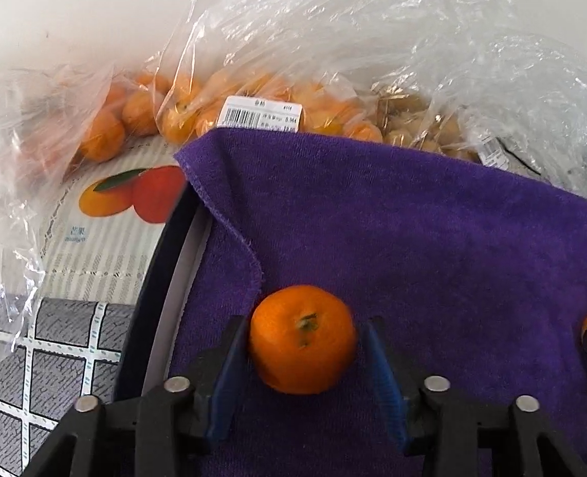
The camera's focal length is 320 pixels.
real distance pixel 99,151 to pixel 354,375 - 9 inches
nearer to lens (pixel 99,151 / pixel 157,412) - Pixel 157,412
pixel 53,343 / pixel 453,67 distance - 13 inches
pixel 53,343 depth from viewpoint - 5 inches
